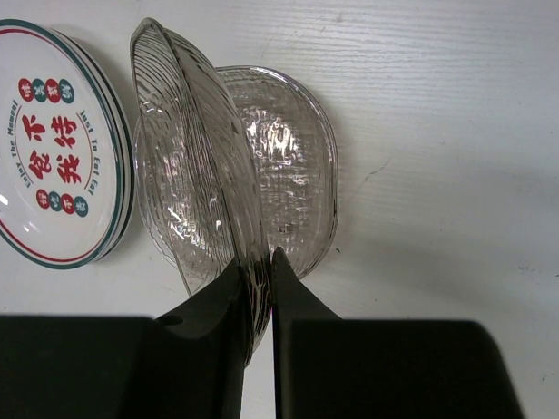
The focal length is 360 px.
### depth from camera for the spot at pixel column 125, row 153
A) 36.1 cm B) 25.6 cm
B

### depth from camera for the spot at pixel column 536, row 220
A) 27.8 cm B) 19.0 cm C) 13.0 cm D) 8.9 cm
B

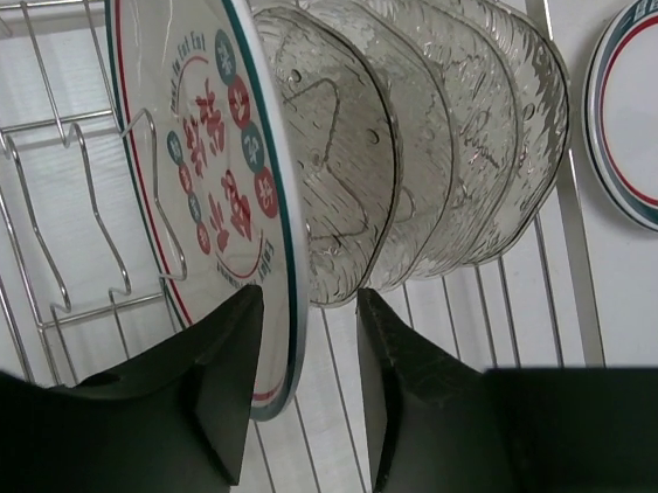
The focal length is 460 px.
### depth from camera for the spot at pixel column 348, row 195
A) 47.9 cm B) 21.9 cm
B

### depth from camera for the spot at pixel column 610, row 181
A) 35.3 cm B) 17.5 cm C) 8.7 cm
A

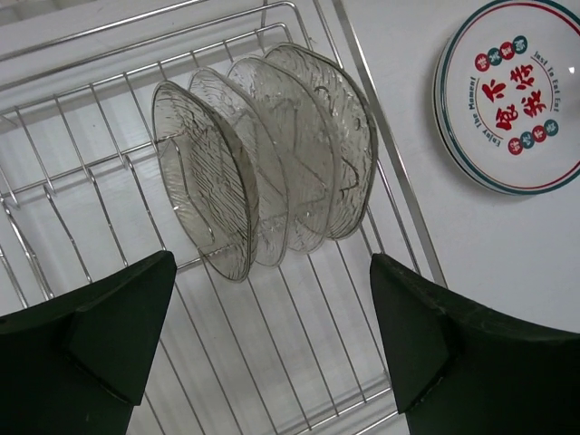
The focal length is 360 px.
### depth from camera for the spot at pixel column 207, row 235
A) 33.6 cm B) 18.9 cm C) 59.8 cm D) 106.6 cm
A

### depth from camera for the spot at pixel column 267, row 75
A) 47.9 cm B) 22.8 cm
B

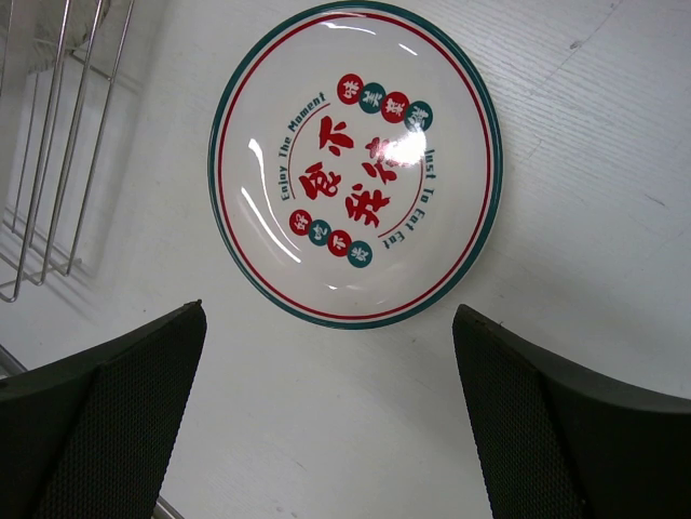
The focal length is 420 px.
### depth from camera for the spot at pixel column 64, row 354
A) 10.0 cm B) 4.6 cm C) 47.3 cm D) 21.8 cm
C

### depth from camera for the spot at pixel column 389, row 234
A) 27.6 cm B) 13.1 cm
A

